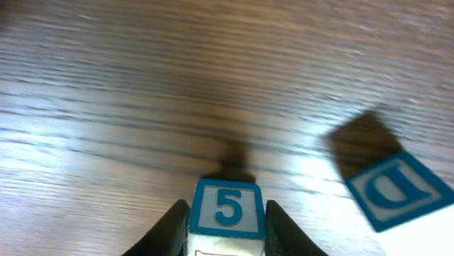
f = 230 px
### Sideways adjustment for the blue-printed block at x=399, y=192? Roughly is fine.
Right: 7 centimeters.

